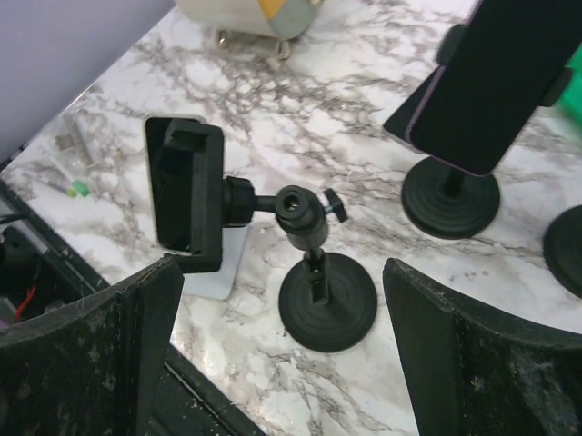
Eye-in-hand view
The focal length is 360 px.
Q: If the camera were level and pointing due north, would the dark phone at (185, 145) be toward the west or east?
A: West.
Q: If the camera were level and pointing due north, would the dark phone be toward the west or east?
A: West.
